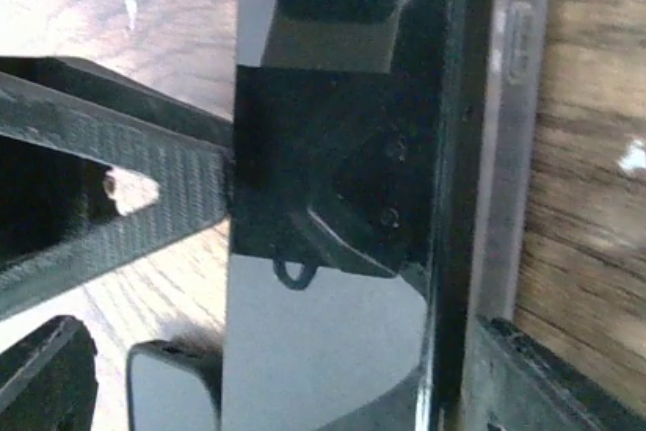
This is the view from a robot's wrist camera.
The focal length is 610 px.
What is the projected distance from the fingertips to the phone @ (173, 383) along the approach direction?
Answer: ~7.2 centimeters
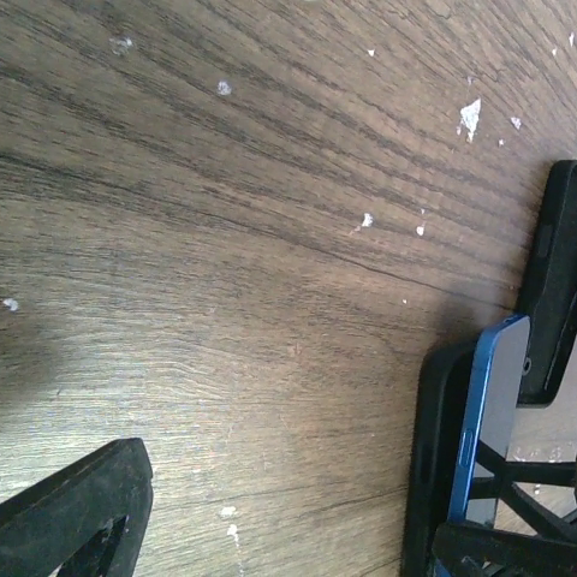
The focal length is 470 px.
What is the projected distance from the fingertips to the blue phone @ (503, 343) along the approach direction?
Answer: ~10.9 centimeters
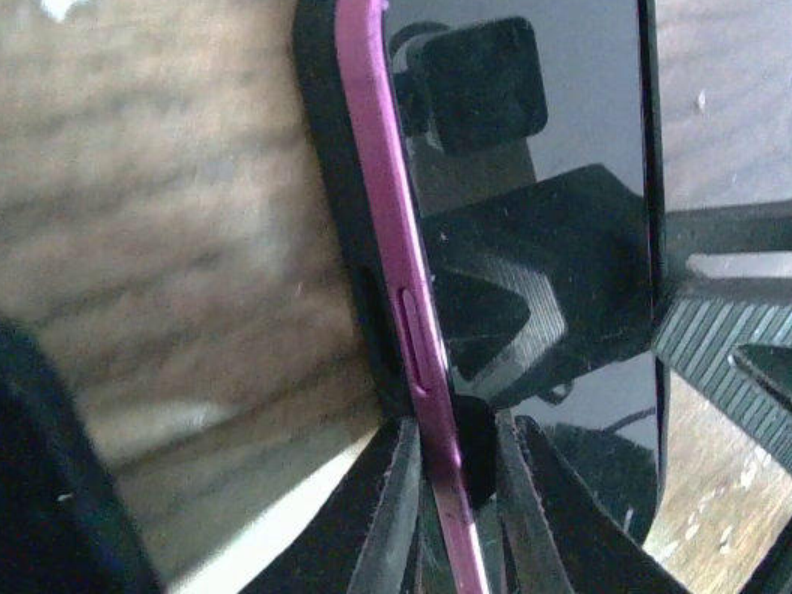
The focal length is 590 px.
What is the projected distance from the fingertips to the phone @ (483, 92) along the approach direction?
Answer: ~1.9 centimeters
